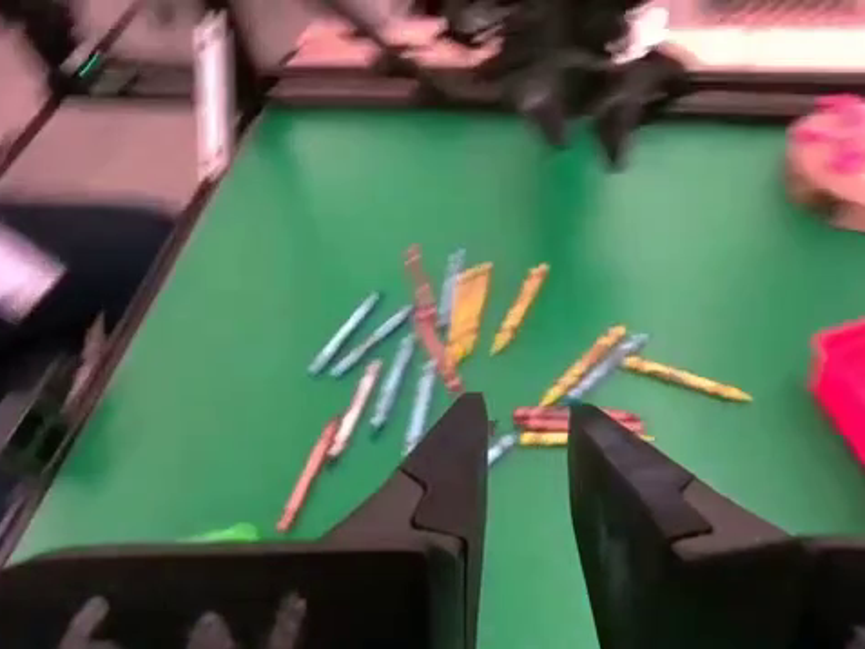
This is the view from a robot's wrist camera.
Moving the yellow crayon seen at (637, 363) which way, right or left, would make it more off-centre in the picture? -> right
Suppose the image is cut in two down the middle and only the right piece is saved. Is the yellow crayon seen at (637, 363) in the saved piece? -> yes
